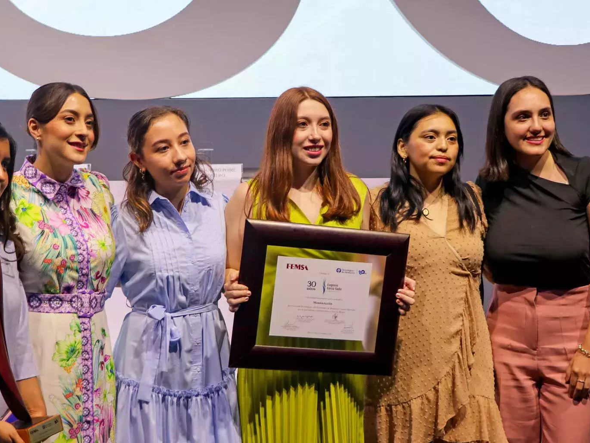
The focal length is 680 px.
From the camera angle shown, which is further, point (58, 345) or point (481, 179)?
point (481, 179)

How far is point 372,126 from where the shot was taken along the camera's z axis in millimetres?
5246

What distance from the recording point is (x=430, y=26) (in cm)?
419

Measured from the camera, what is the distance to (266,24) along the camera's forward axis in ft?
13.3

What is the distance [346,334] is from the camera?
85.4 inches

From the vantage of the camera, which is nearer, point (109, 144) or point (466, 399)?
point (466, 399)

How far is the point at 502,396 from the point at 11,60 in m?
3.20

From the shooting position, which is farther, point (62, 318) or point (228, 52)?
point (228, 52)

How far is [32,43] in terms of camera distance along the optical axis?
12.9ft

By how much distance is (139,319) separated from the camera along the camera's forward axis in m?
2.23

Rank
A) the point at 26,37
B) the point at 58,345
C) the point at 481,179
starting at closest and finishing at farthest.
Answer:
the point at 58,345 → the point at 481,179 → the point at 26,37

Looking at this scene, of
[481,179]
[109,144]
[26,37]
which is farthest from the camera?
[109,144]

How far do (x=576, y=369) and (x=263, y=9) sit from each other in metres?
2.68

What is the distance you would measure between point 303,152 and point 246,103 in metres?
2.96

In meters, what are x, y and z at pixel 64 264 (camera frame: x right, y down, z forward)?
(-0.71, 0.13, 2.06)

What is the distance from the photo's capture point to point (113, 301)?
354cm

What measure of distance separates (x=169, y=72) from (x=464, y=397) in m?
2.62

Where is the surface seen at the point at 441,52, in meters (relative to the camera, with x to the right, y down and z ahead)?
(0.90, -1.03, 4.21)

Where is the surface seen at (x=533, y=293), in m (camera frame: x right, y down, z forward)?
(0.86, 0.26, 2.49)

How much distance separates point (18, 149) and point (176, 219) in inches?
120

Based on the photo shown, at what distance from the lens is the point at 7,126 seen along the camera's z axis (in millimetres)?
4914

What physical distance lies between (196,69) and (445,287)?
7.61 feet

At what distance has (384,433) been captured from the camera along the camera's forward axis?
2362 millimetres
